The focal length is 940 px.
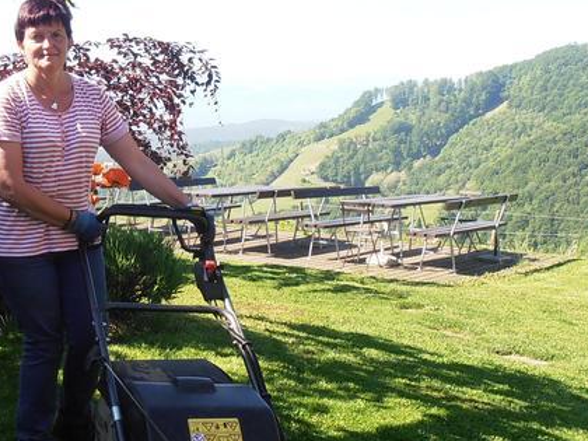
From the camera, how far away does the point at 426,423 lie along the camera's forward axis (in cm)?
518

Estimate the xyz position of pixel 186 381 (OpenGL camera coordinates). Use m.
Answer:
(-0.35, -0.52, -2.99)

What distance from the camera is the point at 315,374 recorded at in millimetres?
5926

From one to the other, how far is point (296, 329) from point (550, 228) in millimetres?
48667

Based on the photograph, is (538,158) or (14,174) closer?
(14,174)

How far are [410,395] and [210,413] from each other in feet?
10.4

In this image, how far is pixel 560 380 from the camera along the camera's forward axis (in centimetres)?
709

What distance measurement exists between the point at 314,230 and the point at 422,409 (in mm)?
10078

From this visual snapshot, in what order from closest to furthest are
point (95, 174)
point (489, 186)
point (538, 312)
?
1. point (95, 174)
2. point (538, 312)
3. point (489, 186)

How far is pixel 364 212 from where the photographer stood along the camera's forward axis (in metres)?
14.6

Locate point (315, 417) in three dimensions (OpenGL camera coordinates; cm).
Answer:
(11, -106, -500)

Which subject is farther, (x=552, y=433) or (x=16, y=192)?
(x=552, y=433)

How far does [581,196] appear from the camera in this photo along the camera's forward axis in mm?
66584

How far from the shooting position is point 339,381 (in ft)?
19.2

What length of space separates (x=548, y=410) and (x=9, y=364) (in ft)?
10.9

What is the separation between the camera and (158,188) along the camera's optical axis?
3603mm

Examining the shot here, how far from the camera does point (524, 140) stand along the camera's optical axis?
268ft

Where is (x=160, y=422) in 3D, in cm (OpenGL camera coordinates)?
(-40, -60, -276)

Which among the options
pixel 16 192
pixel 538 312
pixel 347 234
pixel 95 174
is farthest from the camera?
pixel 347 234

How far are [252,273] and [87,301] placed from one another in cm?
756

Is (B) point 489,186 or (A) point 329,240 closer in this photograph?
(A) point 329,240

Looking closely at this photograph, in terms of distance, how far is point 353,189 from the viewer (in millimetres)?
17117

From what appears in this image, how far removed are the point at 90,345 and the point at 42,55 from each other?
113cm
